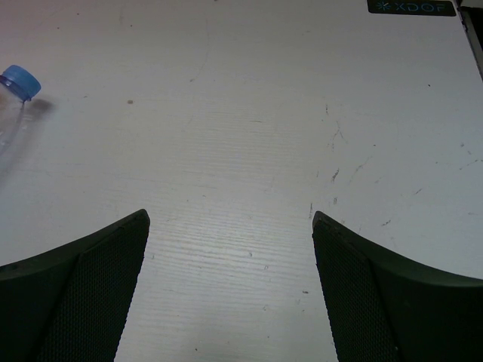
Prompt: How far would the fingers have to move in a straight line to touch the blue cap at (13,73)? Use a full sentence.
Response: Measured from the fingertips, the blue cap at (13,73) is 29.3cm away.

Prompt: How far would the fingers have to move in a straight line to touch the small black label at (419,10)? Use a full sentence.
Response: Measured from the fingertips, the small black label at (419,10) is 41.7cm away.

